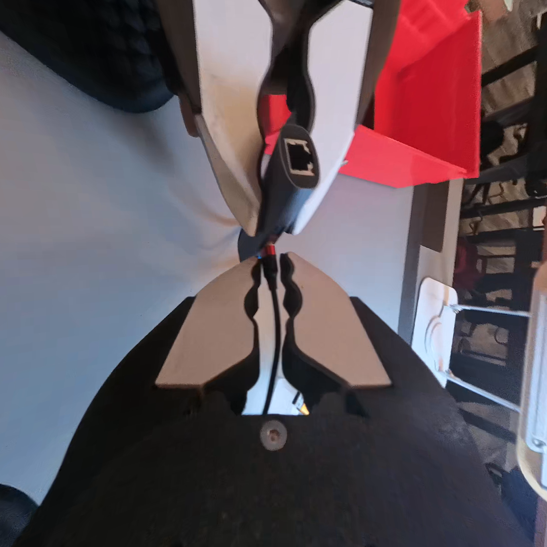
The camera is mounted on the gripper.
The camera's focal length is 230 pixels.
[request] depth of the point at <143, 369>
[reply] around 67 millimetres
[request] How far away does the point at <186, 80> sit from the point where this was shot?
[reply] around 81 millimetres
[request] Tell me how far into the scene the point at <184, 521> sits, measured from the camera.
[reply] around 39 millimetres
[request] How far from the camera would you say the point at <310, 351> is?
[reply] around 72 millimetres
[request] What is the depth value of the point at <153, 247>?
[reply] around 201 millimetres
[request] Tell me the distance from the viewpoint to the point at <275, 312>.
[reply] around 201 millimetres
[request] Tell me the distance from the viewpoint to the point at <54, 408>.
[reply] around 170 millimetres
